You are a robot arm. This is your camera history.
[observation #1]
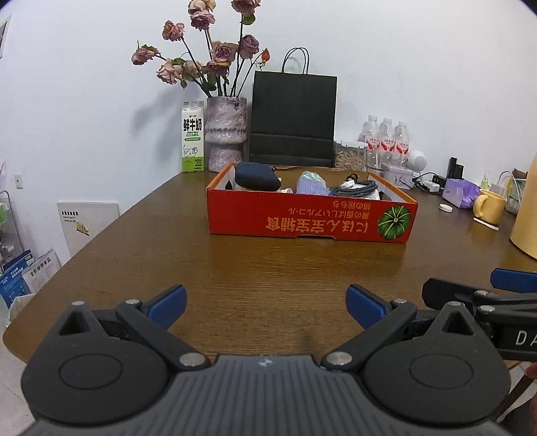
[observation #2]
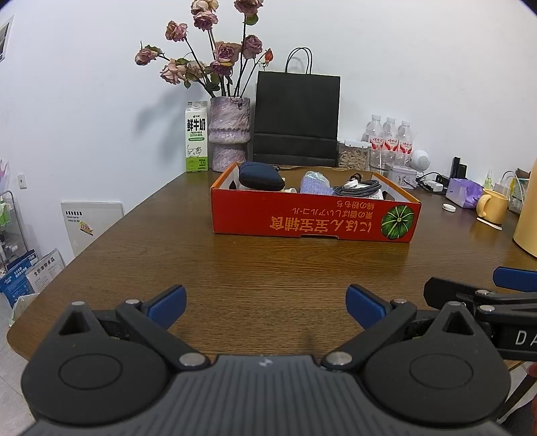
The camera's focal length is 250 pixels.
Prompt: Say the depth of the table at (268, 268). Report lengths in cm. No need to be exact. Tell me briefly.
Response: That's 31 centimetres.

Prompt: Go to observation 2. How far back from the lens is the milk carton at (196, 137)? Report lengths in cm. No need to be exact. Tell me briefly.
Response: The depth is 76 centimetres.

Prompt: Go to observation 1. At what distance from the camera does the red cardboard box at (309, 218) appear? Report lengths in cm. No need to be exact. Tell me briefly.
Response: Approximately 37 centimetres.

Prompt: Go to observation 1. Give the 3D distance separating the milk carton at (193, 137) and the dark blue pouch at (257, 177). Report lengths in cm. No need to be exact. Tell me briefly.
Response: Somewhere around 48 centimetres.

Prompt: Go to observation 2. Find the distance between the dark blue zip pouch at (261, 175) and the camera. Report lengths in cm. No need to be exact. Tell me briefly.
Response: About 39 centimetres from the camera.

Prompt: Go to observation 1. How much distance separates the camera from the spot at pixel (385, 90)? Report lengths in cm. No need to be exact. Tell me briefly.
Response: 75 centimetres or so.

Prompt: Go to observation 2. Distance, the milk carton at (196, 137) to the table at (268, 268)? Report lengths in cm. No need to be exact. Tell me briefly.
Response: I'd say 61 centimetres.

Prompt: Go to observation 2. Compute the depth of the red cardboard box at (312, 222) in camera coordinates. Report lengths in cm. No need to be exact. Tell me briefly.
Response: Estimated at 37 centimetres.

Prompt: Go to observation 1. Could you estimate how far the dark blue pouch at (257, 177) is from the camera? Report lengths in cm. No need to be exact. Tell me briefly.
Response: I'd say 39 centimetres.

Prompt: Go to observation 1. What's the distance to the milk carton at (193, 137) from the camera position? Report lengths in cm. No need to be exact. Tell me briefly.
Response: The milk carton at (193, 137) sits about 76 centimetres away.

